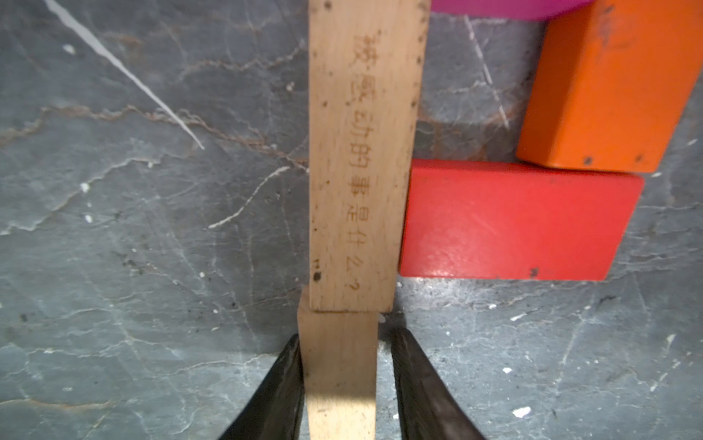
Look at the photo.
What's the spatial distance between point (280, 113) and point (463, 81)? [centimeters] Estimated: 5.1 cm.
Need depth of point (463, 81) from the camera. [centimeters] Point (463, 81) sits about 6.6 cm away.
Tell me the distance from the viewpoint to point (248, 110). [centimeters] 6.8 cm, roughly.
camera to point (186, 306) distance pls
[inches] Depth: 3.5 in.
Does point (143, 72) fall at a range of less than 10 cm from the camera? yes
